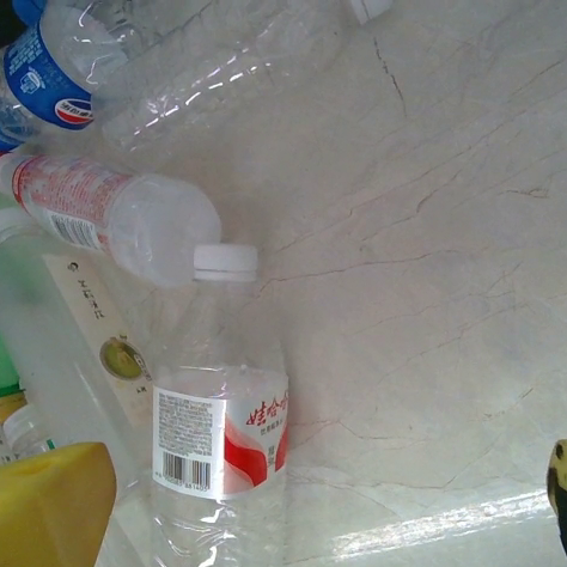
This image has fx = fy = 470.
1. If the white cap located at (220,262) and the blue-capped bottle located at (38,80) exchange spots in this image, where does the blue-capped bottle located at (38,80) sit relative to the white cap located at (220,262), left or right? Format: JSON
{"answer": "right"}
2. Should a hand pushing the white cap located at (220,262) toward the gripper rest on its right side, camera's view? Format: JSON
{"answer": "no"}
